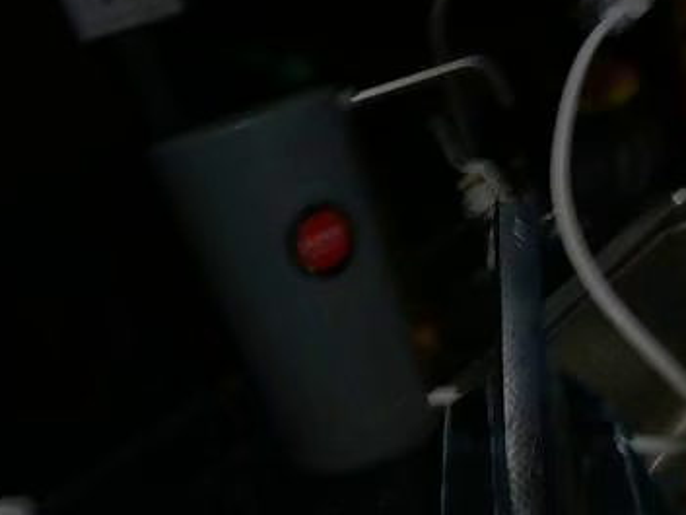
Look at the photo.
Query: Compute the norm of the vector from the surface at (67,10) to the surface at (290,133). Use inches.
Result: About 7.2 inches apart.
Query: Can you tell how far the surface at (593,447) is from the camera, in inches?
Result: 3.2 inches.
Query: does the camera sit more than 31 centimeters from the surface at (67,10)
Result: Yes.
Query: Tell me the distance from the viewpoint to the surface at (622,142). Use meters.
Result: It's roughly 0.826 meters from the lens.
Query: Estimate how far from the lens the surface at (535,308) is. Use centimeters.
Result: 10.1 centimeters, roughly.
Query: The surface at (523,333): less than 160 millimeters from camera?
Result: Yes.
